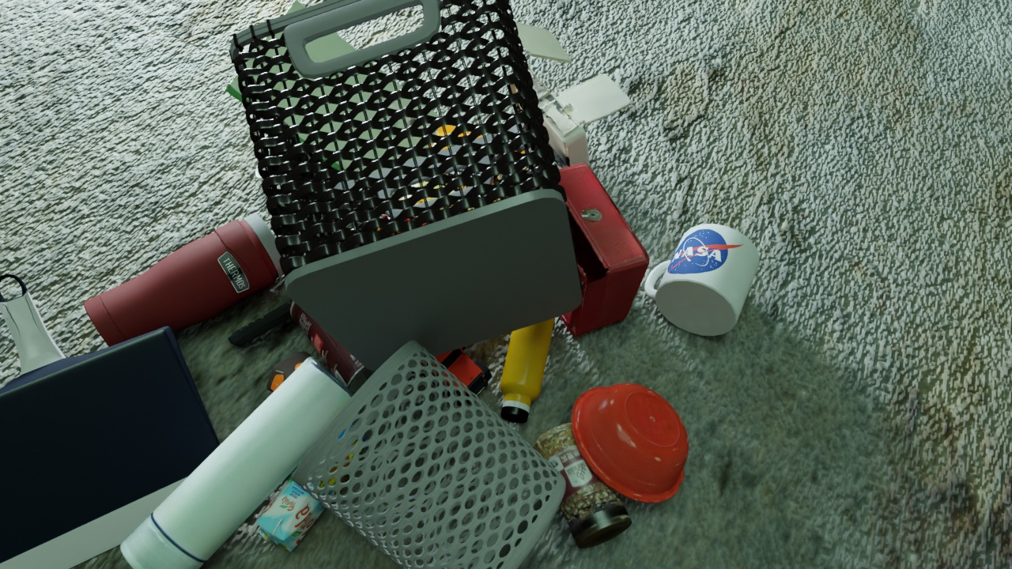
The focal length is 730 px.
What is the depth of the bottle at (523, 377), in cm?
77.4
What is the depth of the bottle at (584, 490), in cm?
69.3
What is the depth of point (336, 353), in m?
0.736
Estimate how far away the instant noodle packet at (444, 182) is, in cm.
91.7
